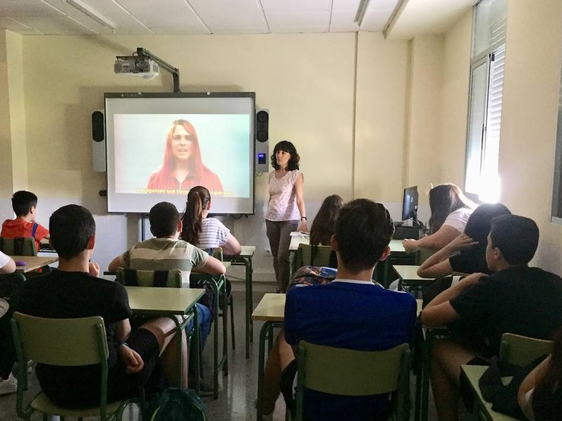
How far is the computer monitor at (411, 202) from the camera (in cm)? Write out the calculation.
Edge pixels: (416, 185), (415, 223)
Actual span ≈ 35.7 cm
Span in the image = √((416 - 415)² + (223 - 185)²) = 38 px
Focal length ≈ 440 px
Distance = focal length × actual span / span in the image = 440 × 35.7 / 38 = 413.4 cm
